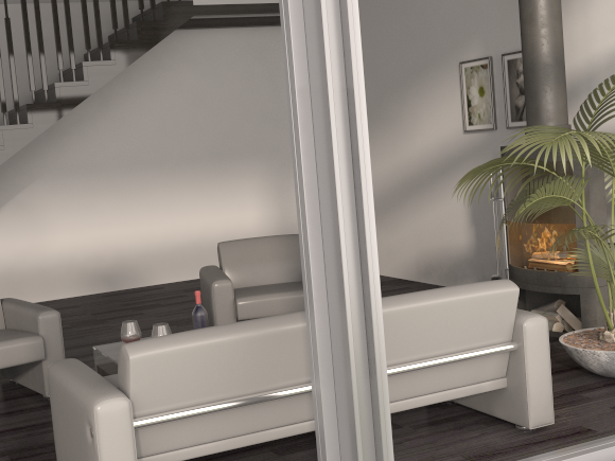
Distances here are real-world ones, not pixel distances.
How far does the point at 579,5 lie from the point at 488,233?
2021 mm

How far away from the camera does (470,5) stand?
301 inches

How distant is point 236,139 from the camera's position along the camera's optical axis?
33.8 feet

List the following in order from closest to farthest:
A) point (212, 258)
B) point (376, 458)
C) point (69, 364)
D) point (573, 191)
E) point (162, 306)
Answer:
point (376, 458) → point (69, 364) → point (573, 191) → point (162, 306) → point (212, 258)

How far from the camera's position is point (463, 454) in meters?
4.11

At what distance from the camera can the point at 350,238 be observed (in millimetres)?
3257

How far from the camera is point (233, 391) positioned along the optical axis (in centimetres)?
368

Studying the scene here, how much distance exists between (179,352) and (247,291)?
2.85 metres

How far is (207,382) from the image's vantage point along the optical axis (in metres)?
3.61

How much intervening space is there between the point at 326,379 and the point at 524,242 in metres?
3.71

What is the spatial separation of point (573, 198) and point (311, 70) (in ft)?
7.33

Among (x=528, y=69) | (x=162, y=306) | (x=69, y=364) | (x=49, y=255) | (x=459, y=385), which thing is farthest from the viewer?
(x=49, y=255)

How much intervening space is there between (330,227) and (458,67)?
16.3 ft

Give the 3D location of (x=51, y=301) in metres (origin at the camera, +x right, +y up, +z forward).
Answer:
(-2.59, -0.72, 9.38)

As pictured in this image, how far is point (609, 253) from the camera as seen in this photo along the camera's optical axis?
5.11m

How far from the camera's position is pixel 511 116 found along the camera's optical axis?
734 centimetres

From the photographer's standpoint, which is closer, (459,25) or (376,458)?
(376,458)

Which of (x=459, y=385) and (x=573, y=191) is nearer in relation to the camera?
(x=459, y=385)

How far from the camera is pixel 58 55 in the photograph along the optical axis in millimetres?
8408

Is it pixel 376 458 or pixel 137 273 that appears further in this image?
pixel 137 273

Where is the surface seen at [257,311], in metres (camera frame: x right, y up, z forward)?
(-0.33, -0.53, 6.16)

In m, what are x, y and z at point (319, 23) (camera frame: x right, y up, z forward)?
(0.04, 0.69, 3.13)

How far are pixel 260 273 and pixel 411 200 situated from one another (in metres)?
2.40
